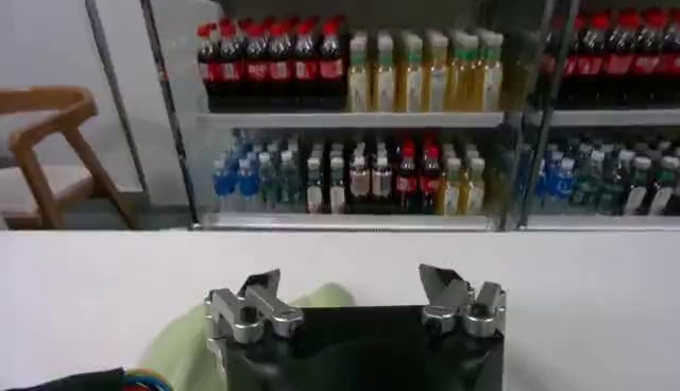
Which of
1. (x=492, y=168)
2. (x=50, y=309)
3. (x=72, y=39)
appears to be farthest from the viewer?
(x=72, y=39)

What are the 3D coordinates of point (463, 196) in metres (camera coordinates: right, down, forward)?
(0.377, -0.020, 1.110)

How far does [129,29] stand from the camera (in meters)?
1.487

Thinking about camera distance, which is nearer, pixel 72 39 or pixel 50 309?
pixel 50 309

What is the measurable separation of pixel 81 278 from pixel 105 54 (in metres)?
1.659

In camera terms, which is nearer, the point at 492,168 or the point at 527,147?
the point at 527,147

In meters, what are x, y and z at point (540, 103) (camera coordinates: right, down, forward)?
(0.499, -0.251, 0.889)

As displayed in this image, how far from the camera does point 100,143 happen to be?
5.770ft

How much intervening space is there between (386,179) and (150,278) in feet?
2.811

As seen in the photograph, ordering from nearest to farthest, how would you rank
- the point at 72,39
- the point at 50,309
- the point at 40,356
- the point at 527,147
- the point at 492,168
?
the point at 40,356 < the point at 50,309 < the point at 527,147 < the point at 492,168 < the point at 72,39

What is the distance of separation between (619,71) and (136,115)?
1.883 metres

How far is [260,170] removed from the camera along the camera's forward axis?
109.6 centimetres

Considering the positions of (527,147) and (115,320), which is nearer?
(115,320)

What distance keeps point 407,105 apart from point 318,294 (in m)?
0.832

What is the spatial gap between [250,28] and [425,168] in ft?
2.133

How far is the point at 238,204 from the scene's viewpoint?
3.884 ft

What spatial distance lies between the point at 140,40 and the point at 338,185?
1.143m

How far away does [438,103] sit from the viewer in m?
0.991

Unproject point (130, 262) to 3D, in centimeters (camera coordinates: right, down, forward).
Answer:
(-19.1, 5.4, 31.1)

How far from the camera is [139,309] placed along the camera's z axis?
0.262 meters

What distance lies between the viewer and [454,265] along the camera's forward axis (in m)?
0.300

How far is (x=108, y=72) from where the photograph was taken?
157.3 centimetres

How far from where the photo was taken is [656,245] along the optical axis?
1.043 ft
